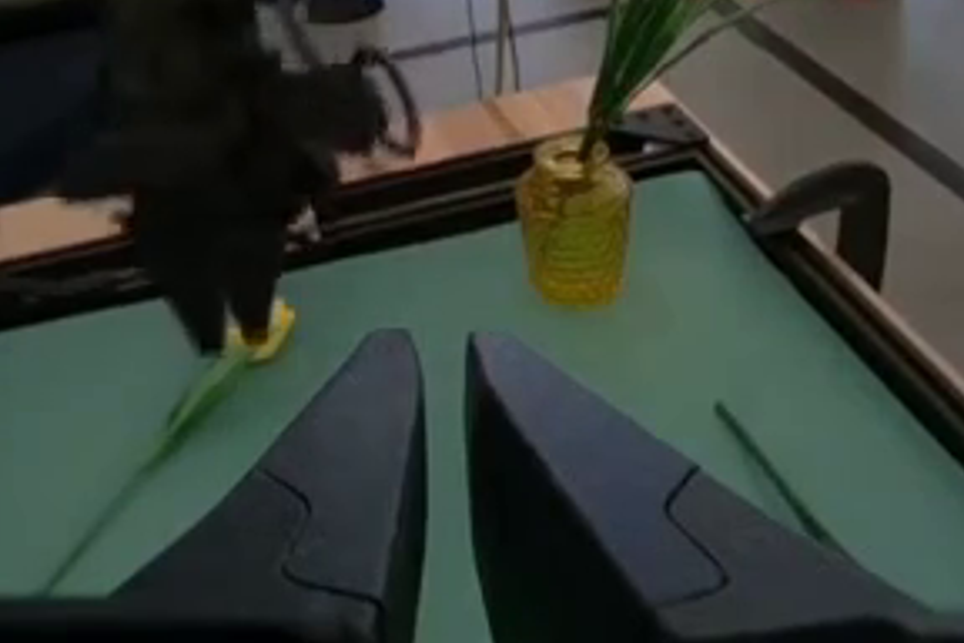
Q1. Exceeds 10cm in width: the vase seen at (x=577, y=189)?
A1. no

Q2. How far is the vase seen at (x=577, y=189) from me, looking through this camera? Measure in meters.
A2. 0.669m

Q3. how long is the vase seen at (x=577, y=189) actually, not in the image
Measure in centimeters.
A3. 10.8cm

